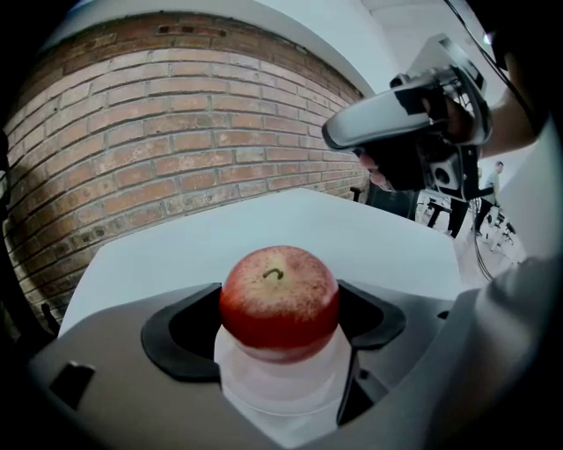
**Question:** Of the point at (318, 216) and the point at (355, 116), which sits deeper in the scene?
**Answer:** point at (318, 216)

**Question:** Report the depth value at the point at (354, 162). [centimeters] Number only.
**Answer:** 90.7

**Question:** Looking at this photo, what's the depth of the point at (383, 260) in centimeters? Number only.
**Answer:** 18.7

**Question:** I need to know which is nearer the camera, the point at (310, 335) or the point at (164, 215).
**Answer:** point at (310, 335)

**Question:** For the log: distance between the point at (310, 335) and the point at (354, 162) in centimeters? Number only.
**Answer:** 114.7

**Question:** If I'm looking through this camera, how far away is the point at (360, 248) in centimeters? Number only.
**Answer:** 21.9

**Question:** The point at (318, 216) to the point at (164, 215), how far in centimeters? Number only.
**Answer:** 43.7

